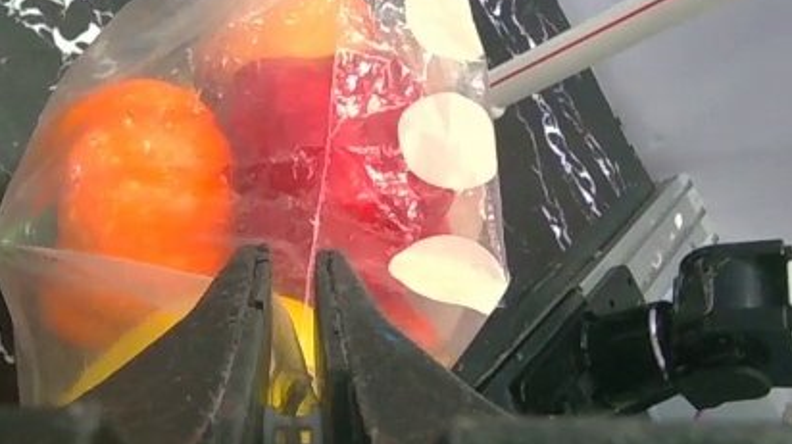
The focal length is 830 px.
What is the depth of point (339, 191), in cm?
19.3
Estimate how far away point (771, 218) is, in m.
0.76
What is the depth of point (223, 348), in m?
0.10
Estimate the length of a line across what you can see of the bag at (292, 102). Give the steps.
True size ≈ 12.6 cm
Edge pixels: (37, 130), (484, 82)
Size in pixels = √((484 - 37)² + (130 - 82)²) = 450 px
